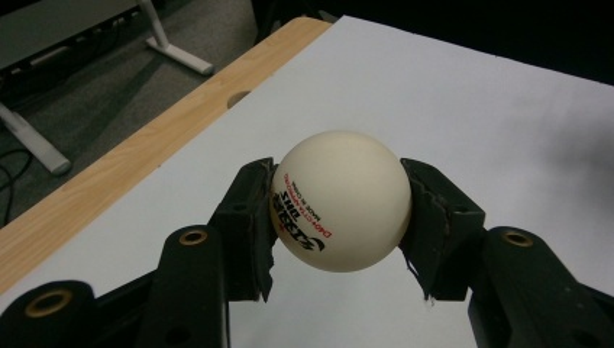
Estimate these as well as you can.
<question>Please tell me the depth of the held ball at (341, 200) as seen from the camera. Give it in cm. A rough figure will do. Number only.</question>
<answer>8</answer>
<question>What depth does the camera see point (120, 31) at? Give it in cm. A rough figure will do. Number only.</question>
<answer>182</answer>
<question>Would you say point (126, 205) sits under 60 centimeters away from the camera?</question>
<answer>yep</answer>
